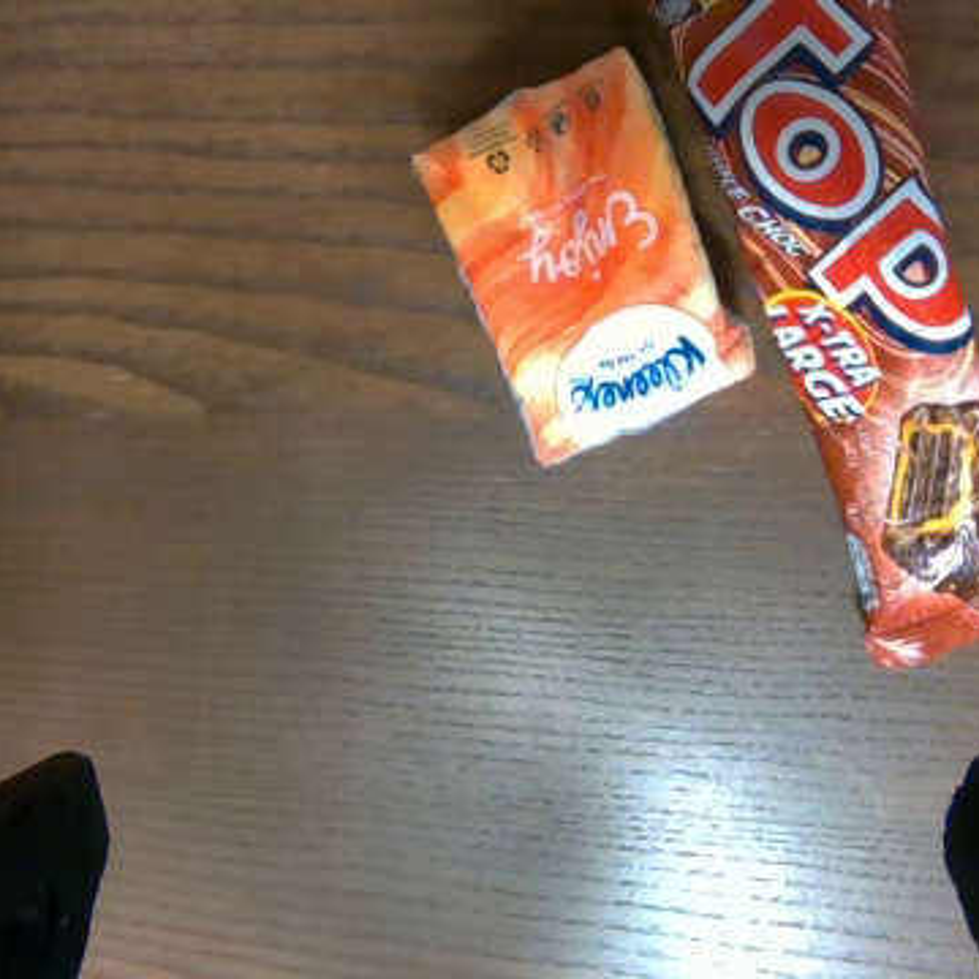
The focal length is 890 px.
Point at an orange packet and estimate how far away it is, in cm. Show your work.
Location: (556, 189)
Endpoints: (517, 93), (653, 423)
Apparent span = sqrt((653 - 517)**2 + (423 - 93)**2) = 357 px
Physical span ~ 7.4 cm
Depth = focal length * physical span / apparent span = 890 * 7.4 / 357 = 18.4 cm
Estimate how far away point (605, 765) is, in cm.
23.7
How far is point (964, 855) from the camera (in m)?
0.093
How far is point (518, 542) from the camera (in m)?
0.228
